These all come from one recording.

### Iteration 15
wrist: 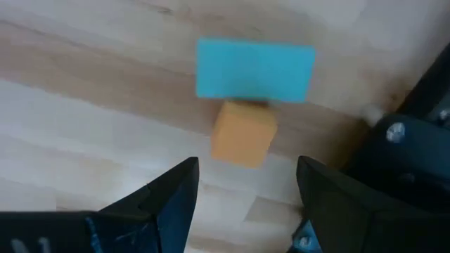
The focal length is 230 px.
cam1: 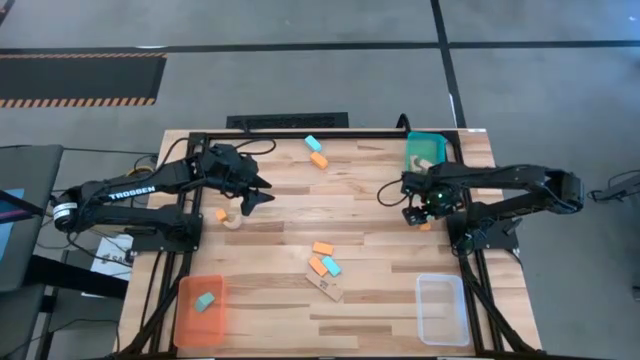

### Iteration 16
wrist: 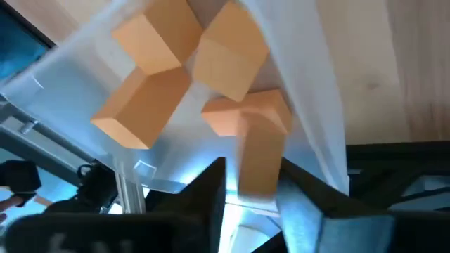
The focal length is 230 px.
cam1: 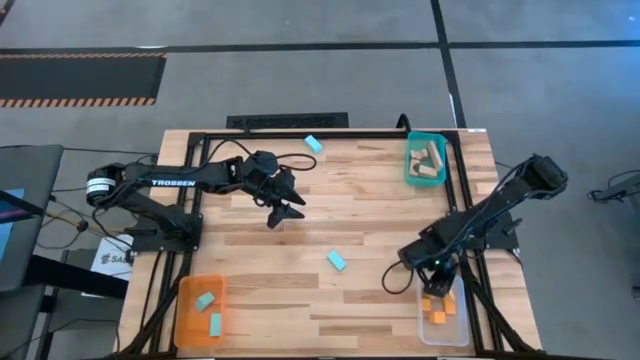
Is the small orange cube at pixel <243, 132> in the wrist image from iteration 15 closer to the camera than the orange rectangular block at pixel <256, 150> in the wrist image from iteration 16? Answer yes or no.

no

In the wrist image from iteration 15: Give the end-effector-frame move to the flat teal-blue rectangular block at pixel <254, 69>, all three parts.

right 4 mm, up 42 mm, forward 30 mm

